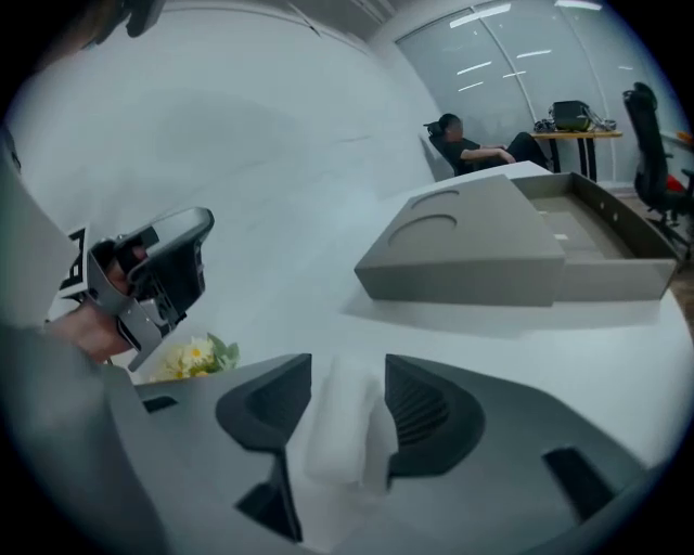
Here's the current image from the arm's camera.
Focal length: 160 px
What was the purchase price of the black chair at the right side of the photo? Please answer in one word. Indeterminable
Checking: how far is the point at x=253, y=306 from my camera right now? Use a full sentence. The point at x=253, y=306 is at a depth of 33.8 cm.
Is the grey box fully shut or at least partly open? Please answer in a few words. Partly open
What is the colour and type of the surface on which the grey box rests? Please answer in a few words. A white tabletop
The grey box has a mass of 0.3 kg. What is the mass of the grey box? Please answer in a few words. 0.3 kg
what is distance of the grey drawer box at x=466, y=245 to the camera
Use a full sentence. The grey drawer box at x=466, y=245 appears at a camera distance of 12.5 cm.
